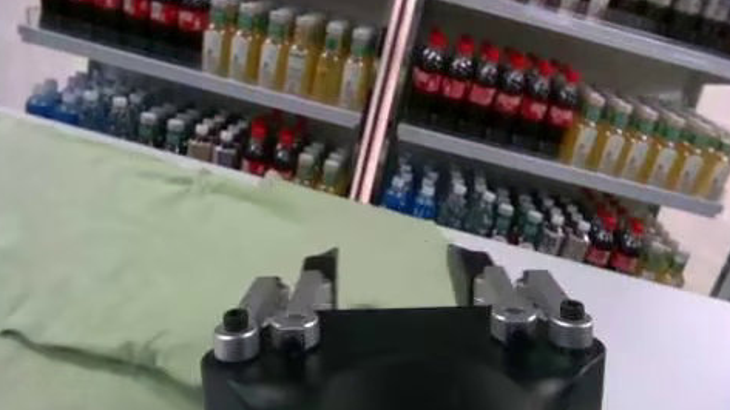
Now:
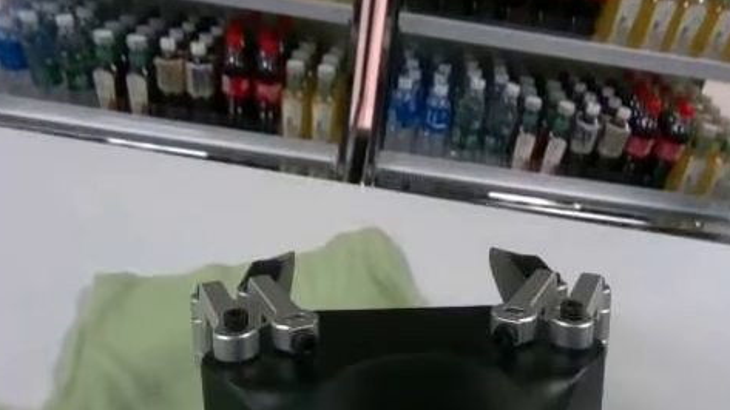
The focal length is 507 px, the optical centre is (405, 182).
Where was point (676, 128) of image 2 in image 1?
[629, 243]
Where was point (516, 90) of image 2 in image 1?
[492, 197]
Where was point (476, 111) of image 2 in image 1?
[456, 212]
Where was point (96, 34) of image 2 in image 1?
[142, 115]
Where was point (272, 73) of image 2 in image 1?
[286, 162]
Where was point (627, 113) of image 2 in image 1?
[586, 226]
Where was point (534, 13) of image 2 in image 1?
[509, 135]
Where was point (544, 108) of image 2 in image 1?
[515, 215]
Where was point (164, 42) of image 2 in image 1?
[198, 127]
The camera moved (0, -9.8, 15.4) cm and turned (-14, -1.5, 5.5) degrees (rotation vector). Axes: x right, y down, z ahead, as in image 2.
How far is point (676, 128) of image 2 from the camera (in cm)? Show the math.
Same point in image 1: (629, 243)
Lens distortion: small
With the camera's turn undone = (629, 243) rotated by (14, 1.5, -5.5) degrees = (645, 96)
Disparity in y = 96 - 128 = -32 px
Pixels from centre = 96 - 182 = -86 px
Depth = (focal length × move down - pixels from centre × move ahead) / disparity = (507 × (-9.8) - (-86) × 15.4) / (-32) = (-4968.6 - (-1324.4)) / (-32) = -3644.2 / (-32) = 113.9 cm
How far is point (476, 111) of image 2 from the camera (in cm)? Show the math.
Same point in image 1: (456, 212)
Lens distortion: small
With the camera's turn undone = (456, 212) rotated by (14, 1.5, -5.5) degrees = (467, 81)
Disparity in y = 81 - 111 = -30 px
Pixels from centre = 81 - 182 = -101 px
Depth = (focal length × move down - pixels from centre × move ahead) / disparity = (507 × (-9.8) - (-101) × 15.4) / (-30) = (-4968.6 - (-1555.4)) / (-30) = -3413.2 / (-30) = 113.8 cm
